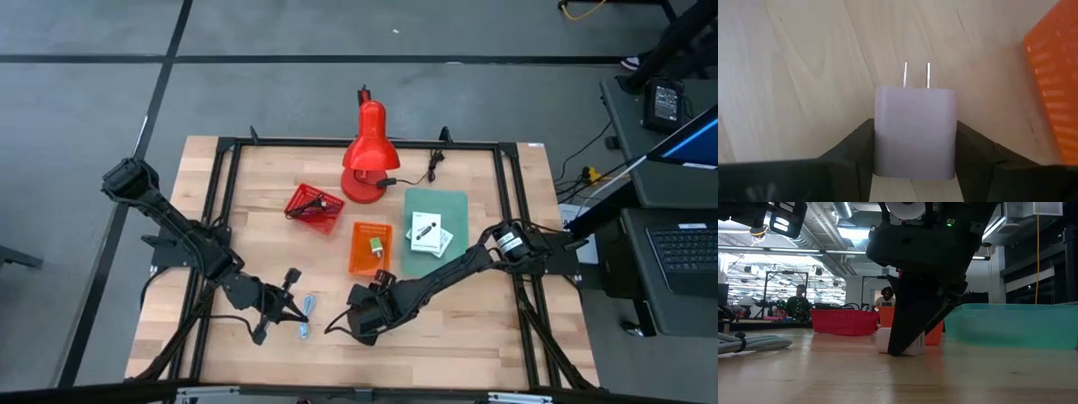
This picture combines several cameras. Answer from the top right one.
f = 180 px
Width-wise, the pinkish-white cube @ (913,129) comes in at 3.8 cm.
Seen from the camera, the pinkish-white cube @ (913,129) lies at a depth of 8.2 cm.
